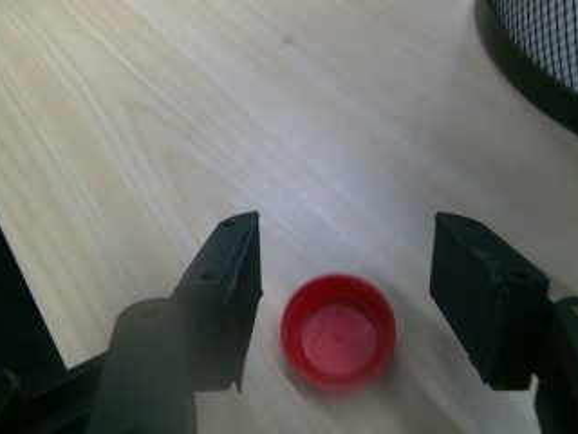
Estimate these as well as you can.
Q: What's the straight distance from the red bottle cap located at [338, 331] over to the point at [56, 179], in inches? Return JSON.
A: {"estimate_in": 5.4}
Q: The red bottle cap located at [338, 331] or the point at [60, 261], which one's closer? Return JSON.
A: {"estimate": "red bottle cap located at [338, 331]"}
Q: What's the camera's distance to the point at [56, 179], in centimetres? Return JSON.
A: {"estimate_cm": 17.5}
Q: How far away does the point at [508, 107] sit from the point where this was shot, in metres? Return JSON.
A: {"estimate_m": 0.153}
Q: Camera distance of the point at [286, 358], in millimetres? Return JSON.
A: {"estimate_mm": 123}
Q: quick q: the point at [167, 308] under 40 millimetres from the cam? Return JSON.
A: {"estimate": false}
